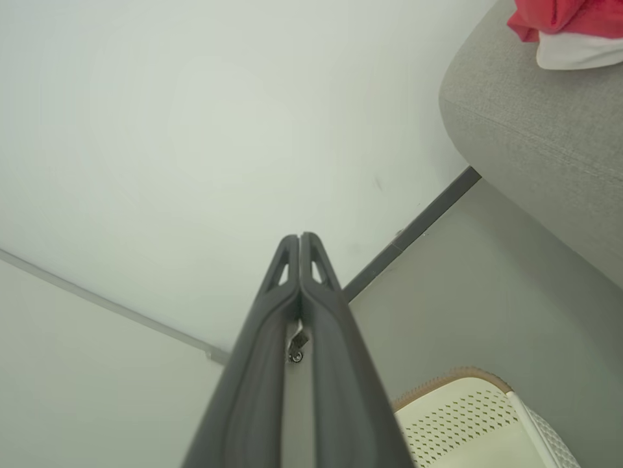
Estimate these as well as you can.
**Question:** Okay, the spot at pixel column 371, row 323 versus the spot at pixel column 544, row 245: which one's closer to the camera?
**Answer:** the spot at pixel column 544, row 245

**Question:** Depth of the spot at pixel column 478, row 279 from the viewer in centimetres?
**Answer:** 66.3 cm

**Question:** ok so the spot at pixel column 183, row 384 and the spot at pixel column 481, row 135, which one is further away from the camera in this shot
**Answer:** the spot at pixel column 183, row 384

